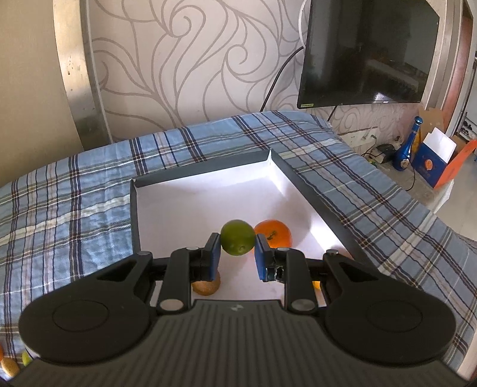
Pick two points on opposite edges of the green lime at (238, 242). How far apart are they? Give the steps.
Real span: about 2.5 cm
Opposite edges: (238, 219), (238, 256)
Span in pixels = 256 - 219 = 37 px
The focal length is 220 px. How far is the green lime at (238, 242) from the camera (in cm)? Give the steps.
Depth = focal length * real span / span in pixels = 220 * 2.5 / 37 = 14.9 cm
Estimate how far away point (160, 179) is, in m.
0.23
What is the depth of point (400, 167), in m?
0.94
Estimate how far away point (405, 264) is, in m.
0.18
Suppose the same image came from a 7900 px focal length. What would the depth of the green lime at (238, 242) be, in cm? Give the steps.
Depth = focal length * real span / span in pixels = 7900 * 2.5 / 37 = 533.8 cm
